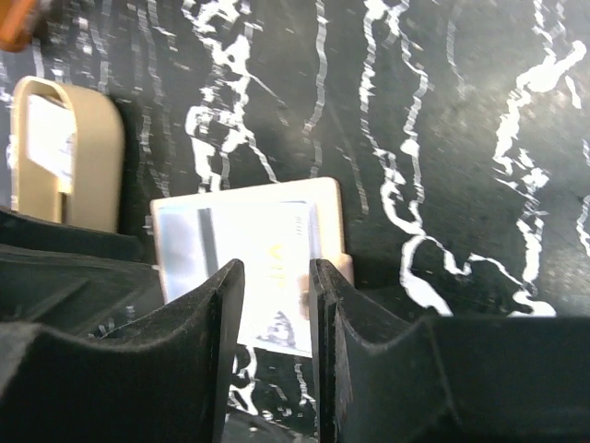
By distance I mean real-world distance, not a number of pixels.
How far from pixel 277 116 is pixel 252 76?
3.1 centimetres

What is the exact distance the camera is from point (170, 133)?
0.263 metres

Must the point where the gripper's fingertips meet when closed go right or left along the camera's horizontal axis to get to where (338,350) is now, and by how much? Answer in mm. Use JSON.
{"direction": "right", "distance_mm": 17}

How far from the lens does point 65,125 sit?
10.79 inches

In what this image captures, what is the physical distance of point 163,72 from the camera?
259mm

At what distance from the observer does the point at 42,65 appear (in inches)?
13.93

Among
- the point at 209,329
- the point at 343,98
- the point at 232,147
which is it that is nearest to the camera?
the point at 209,329

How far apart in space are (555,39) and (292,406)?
0.233 meters

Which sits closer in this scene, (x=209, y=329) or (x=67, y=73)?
(x=209, y=329)

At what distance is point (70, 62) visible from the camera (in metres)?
0.326

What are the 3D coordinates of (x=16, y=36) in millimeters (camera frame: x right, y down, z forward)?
(-259, -174, 333)

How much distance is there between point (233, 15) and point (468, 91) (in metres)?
0.147

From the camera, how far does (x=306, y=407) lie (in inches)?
8.90

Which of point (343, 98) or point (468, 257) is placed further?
point (343, 98)

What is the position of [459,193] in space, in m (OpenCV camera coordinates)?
(0.073, -0.014, 0.162)

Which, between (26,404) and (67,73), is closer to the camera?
(26,404)

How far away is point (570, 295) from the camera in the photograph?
0.144m

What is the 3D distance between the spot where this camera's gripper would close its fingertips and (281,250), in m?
0.065

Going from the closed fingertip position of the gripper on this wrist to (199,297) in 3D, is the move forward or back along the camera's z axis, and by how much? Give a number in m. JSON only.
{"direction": "back", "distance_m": 0.052}

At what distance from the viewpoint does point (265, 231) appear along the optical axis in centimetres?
21.9

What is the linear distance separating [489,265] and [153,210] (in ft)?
0.772

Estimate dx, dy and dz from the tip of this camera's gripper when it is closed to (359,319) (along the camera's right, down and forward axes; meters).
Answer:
(0.023, 0.005, -0.067)

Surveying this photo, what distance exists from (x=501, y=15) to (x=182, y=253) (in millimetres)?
233

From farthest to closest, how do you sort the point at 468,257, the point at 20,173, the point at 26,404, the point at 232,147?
the point at 20,173, the point at 232,147, the point at 468,257, the point at 26,404

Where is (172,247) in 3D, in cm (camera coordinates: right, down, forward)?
(-9.3, 1.7, 27.4)

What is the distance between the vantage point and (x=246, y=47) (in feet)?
0.710

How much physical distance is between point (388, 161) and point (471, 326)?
152mm
